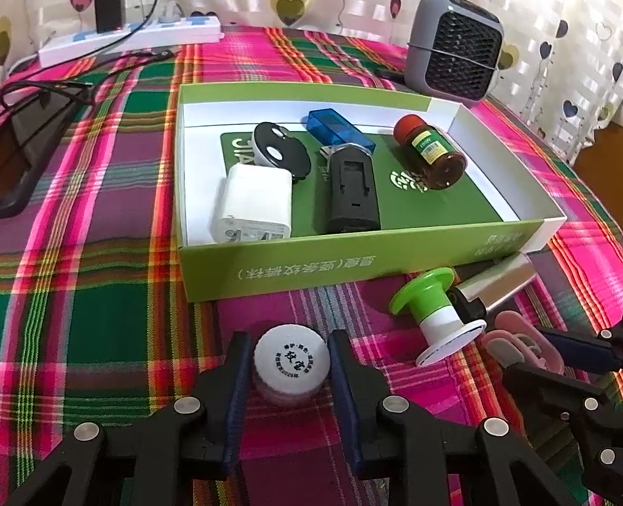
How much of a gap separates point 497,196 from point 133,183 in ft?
0.857

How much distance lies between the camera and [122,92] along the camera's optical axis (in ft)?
0.803

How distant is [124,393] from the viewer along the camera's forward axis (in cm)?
10.4

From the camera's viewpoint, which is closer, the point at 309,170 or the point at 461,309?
the point at 461,309

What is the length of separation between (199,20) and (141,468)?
49.1 cm

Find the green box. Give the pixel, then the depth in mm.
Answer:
[342,265], 142 mm

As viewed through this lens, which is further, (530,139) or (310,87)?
(530,139)

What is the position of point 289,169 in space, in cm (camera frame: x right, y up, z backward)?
(-1.1, 4.5, -17.9)

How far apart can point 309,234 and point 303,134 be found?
96 mm

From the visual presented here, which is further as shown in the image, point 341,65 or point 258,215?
point 341,65

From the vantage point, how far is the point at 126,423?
97 millimetres

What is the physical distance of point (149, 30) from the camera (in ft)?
1.059

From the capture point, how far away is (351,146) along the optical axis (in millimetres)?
193

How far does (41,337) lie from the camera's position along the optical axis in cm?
10.7

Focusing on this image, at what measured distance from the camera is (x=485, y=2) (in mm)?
434

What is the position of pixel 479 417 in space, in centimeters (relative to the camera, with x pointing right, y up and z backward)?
(7.7, -7.3, -12.5)

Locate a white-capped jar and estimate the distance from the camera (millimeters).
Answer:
(291,366), 109 millimeters

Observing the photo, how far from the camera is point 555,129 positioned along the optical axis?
0.733 metres
